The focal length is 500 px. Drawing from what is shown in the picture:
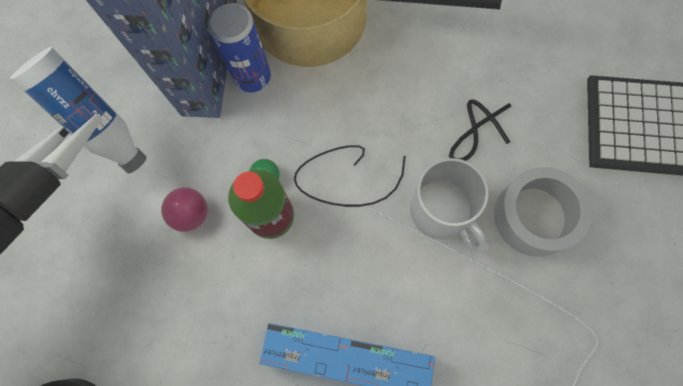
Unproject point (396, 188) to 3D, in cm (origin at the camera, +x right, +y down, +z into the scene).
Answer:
(7.3, -0.6, 65.8)

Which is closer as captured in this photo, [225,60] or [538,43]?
[225,60]

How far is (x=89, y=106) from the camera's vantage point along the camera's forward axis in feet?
1.723

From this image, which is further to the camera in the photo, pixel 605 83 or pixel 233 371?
pixel 605 83

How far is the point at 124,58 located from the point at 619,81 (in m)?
0.695

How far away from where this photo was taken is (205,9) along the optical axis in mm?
613

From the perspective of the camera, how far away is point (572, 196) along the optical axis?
61.1 centimetres

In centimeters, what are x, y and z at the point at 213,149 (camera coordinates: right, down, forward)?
(-17.6, -5.9, 68.5)

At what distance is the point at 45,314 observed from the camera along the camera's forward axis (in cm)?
63.2

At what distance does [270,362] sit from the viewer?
0.571m

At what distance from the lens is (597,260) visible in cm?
62.8

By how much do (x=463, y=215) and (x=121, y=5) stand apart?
1.481 ft

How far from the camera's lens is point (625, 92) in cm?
66.9

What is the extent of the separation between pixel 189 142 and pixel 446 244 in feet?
1.220

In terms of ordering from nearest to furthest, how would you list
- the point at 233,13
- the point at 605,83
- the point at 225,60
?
1. the point at 233,13
2. the point at 225,60
3. the point at 605,83

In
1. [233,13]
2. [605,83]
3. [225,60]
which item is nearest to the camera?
[233,13]

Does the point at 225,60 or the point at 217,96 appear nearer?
the point at 225,60

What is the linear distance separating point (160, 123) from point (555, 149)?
54.0 centimetres

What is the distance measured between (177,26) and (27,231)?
0.357 meters

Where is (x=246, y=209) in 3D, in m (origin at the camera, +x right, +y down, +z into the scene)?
(-0.103, 0.018, 0.542)

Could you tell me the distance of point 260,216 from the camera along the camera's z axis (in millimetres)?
549

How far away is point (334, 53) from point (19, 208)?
42.5cm

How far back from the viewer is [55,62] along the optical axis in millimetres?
500
